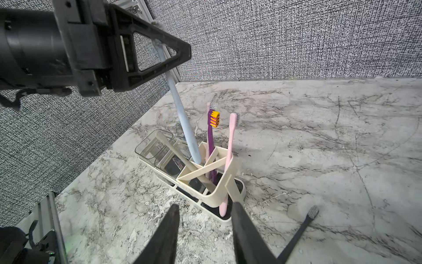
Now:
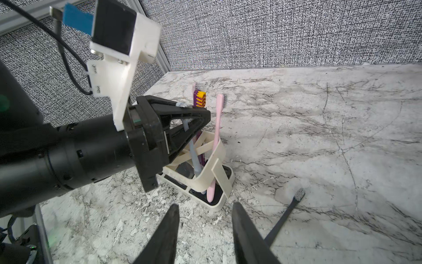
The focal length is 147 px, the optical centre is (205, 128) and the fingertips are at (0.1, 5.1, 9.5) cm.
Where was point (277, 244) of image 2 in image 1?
[290, 262]
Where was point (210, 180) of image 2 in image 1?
[223, 195]
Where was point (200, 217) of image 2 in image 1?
[212, 231]
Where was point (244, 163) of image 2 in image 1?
[255, 176]
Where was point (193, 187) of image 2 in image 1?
[205, 201]
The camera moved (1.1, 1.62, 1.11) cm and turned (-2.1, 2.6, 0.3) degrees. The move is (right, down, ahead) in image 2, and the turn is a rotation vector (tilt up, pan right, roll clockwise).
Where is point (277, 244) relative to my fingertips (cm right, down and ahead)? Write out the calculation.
In image 1: (290, 262)
Lens distortion: small
Corrected for the turn = (290, 262) rotated by (2.1, -2.6, -0.3) degrees = (280, 249)
Disparity in y = 249 − 244 = 5 px, too small to triangulate
Depth ≈ 21.6 cm
Right of the camera ≈ 10.5 cm
Down from the camera ≈ 15.8 cm
From the fingertips = (right, down, depth) − fingertips = (10.5, 15.8, 21.6) − (0.1, 5.1, 9.5) = (10.4, 10.7, 12.1) cm
Is that point where the fingertips would close? no
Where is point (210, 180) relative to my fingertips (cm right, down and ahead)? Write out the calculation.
In image 1: (223, 195)
Lens distortion: small
Corrected for the turn = (223, 195) rotated by (2.1, -2.6, -0.3) degrees = (216, 188)
Disparity in y = 188 − 180 = 8 px, too small to triangulate
Depth ≈ 21.3 cm
Right of the camera ≈ 0.7 cm
Down from the camera ≈ 7.0 cm
From the fingertips = (right, down, depth) − fingertips = (0.7, 7.0, 21.3) − (0.1, 5.1, 9.5) = (0.6, 1.9, 11.8) cm
Is that point where the fingertips would close? no
